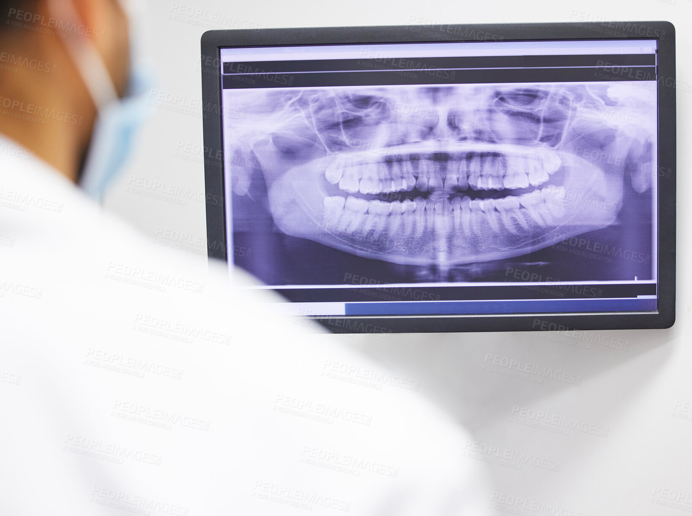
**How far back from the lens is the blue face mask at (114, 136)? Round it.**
Approx. 69 centimeters.

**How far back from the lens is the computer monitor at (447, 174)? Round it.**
Approx. 57 centimeters.

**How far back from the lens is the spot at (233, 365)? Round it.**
Approx. 33 centimeters.

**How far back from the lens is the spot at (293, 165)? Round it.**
Approx. 57 centimeters.

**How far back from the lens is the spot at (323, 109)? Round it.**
Approx. 56 centimeters.

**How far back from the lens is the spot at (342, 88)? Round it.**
Approx. 56 centimeters.

